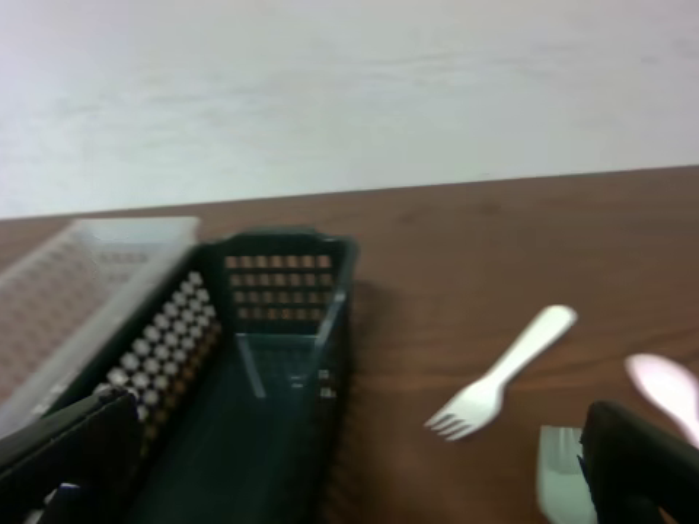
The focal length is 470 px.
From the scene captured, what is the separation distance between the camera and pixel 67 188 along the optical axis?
0.65 m

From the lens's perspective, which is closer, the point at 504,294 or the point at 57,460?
the point at 57,460

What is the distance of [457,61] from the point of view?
0.52m

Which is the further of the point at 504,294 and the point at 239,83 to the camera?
the point at 239,83

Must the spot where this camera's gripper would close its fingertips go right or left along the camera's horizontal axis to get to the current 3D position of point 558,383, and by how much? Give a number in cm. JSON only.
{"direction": "right", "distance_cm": 13.6}

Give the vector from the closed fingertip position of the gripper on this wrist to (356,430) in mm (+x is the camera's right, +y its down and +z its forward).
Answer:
(3, 72, 204)

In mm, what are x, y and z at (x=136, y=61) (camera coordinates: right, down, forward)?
(-247, -232, 547)

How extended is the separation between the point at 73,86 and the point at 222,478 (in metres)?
0.52

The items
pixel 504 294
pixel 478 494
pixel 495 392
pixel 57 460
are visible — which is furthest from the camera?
pixel 504 294

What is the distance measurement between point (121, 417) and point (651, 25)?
602 mm

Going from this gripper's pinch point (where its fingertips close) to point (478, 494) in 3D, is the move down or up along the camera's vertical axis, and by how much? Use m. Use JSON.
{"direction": "down", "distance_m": 0.090}

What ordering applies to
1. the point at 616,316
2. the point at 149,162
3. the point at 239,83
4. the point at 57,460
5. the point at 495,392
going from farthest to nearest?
1. the point at 149,162
2. the point at 239,83
3. the point at 616,316
4. the point at 495,392
5. the point at 57,460

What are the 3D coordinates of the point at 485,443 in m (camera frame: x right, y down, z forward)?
(0.081, 0.107, 0.278)

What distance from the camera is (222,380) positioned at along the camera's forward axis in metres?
0.35

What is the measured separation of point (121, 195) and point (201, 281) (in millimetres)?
373

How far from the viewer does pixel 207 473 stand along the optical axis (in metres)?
0.28

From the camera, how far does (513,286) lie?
404 mm

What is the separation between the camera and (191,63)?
0.54m

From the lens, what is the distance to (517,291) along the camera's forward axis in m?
0.40

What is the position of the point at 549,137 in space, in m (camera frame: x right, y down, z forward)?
(0.240, -0.149, 0.559)

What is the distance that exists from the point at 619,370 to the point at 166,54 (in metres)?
0.55

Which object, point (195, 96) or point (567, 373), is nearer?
point (567, 373)

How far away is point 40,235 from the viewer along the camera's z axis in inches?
24.63

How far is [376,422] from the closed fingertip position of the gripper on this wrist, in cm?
21.8

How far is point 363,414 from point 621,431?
0.792 feet

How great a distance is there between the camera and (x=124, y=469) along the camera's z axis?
94mm

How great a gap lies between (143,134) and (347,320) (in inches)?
17.00
